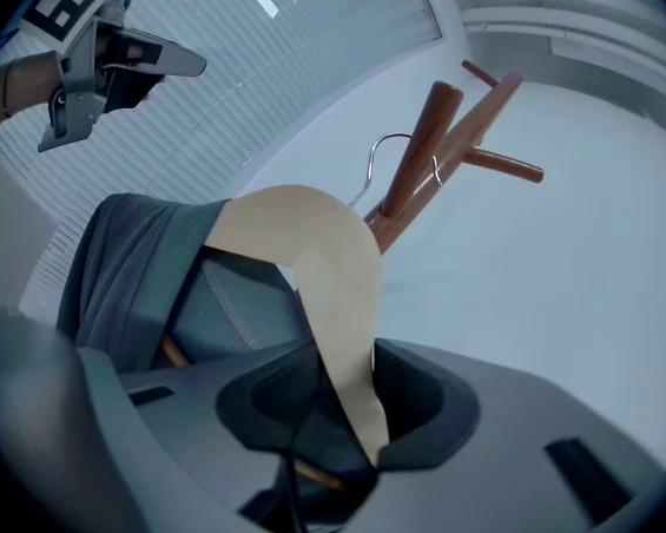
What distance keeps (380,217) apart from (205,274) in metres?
0.137

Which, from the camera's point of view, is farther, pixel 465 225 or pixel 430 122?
pixel 465 225

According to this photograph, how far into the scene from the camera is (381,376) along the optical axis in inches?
3.86

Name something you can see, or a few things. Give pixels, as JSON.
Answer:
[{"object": "garment", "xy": [137, 272]}]

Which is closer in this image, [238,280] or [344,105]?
[238,280]

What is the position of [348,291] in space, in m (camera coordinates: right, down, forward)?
(0.009, 0.015, 0.107)

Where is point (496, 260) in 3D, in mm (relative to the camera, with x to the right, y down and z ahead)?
(322, -7, 269)

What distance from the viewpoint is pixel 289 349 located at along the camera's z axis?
91 millimetres

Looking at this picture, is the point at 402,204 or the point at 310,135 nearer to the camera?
the point at 402,204

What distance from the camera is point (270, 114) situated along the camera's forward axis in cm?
31.7

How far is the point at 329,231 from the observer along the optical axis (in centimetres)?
11.0

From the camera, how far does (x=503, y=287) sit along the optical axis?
259 mm

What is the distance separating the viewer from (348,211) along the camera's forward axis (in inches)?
4.36

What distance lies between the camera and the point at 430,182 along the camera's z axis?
0.121 meters

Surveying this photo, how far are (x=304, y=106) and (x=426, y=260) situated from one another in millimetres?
461

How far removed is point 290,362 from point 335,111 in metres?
0.525

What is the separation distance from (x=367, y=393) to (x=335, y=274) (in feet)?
0.265

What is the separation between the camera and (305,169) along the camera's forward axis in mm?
412
